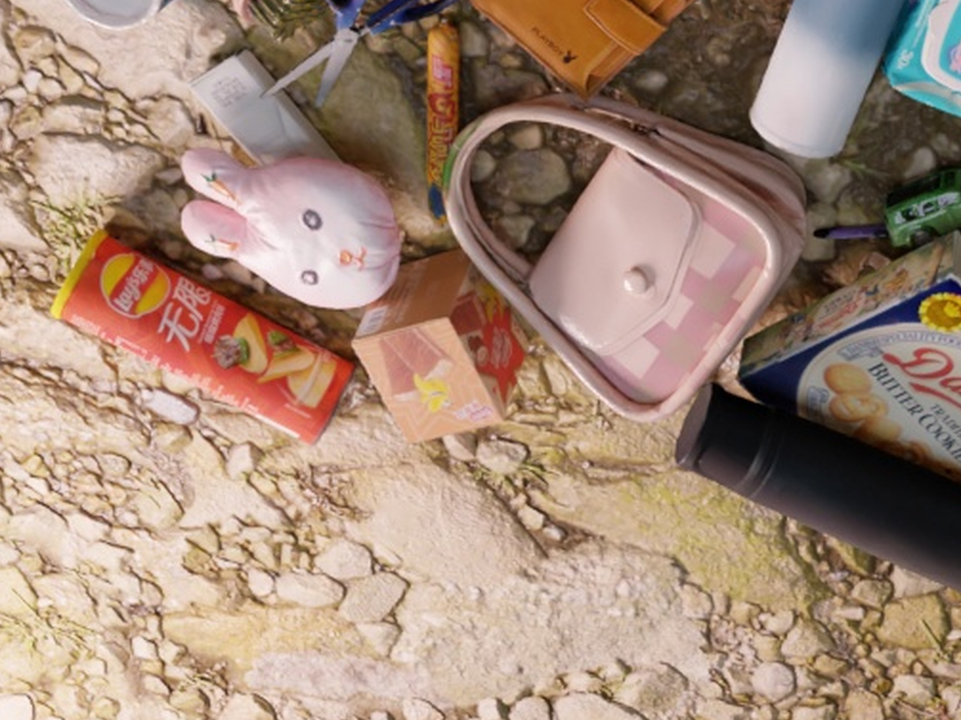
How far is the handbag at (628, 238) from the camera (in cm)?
117.5
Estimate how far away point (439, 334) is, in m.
1.19
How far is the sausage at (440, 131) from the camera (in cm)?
117.7
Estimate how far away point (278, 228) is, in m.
1.17
